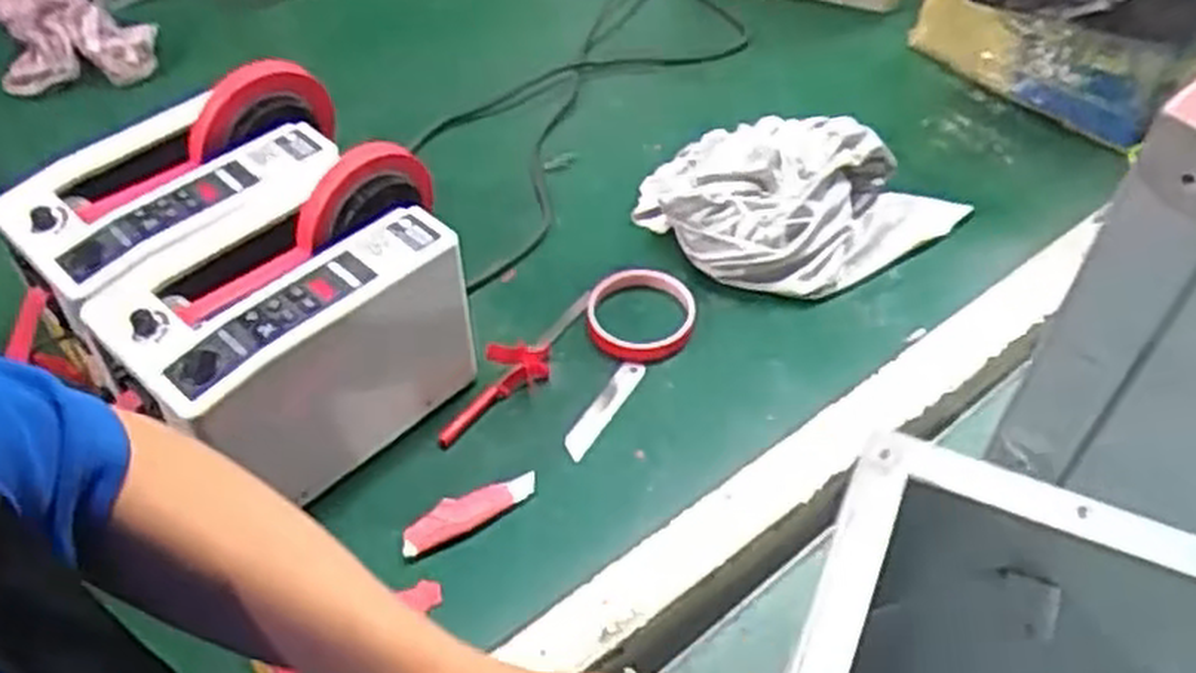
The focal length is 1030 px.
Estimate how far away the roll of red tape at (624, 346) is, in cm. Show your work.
Opposite edges: (584, 316), (696, 316)
Physical size ≈ 8.8 cm
Apparent size = 696 - 584 = 112 px
Depth = focal length × physical size / apparent size = 1030 × 8.8 / 112 = 80.9 cm
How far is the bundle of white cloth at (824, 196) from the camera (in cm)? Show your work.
Opposite edges: (633, 206), (974, 209)
Physical size ≈ 28.1 cm
Apparent size = √((974 - 633)² + (209 - 206)²) = 341 px
Depth = focal length × physical size / apparent size = 1030 × 28.1 / 341 = 84.9 cm
